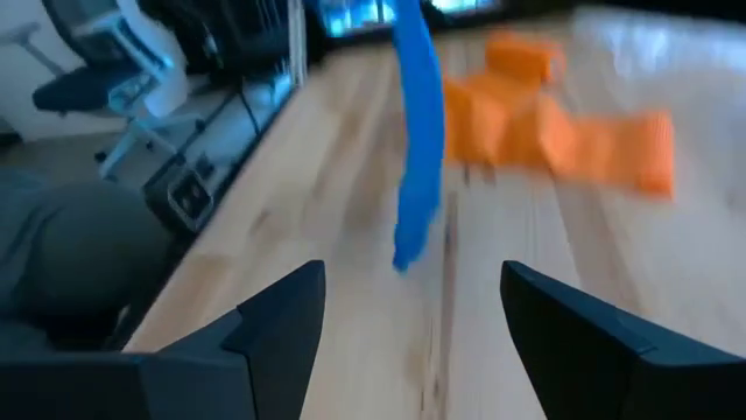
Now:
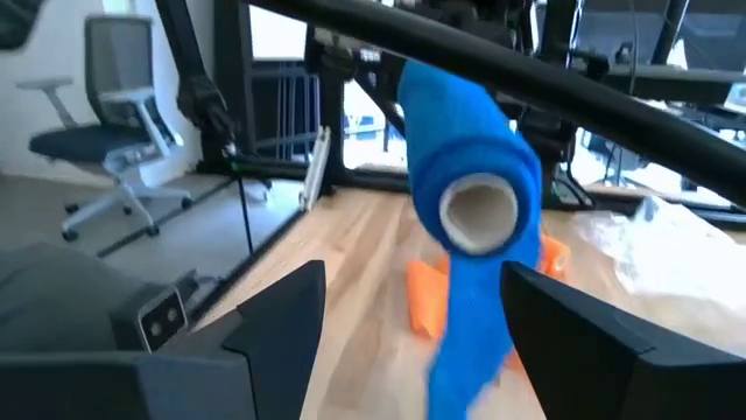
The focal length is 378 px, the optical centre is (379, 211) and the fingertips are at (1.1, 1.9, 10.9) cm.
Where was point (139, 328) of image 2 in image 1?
[172, 203]
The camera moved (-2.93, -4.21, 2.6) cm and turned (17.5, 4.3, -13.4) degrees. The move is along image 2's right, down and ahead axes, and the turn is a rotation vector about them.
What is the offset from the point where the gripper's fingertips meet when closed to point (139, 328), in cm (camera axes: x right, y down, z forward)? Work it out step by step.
In image 1: (172, 203)
Lens distortion: small
Without the rotation = (172, 203) rotated by (-17.5, -4.3, 13.4) degrees = (123, 267)
Disparity in y = 267 − 328 = -61 px
Pixels from centre = 267 − 211 = 56 px
Depth = (focal length × move down − pixels from centre × move ahead) / disparity = (378 × (-4.21) − 56 × 2.6) / (-61) = (-1591.38 − 145.6) / (-61) = -1736.98 / (-61) = 28.5 cm
Right of the camera ≈ -18.4 cm
Down from the camera ≈ 8.9 cm
From the fingertips = (right, down, depth) − fingertips = (-18.4, 8.9, 28.5) − (1.1, 1.9, 10.9) = (-19.5, 7.0, 17.6) cm
Between the fingers? no
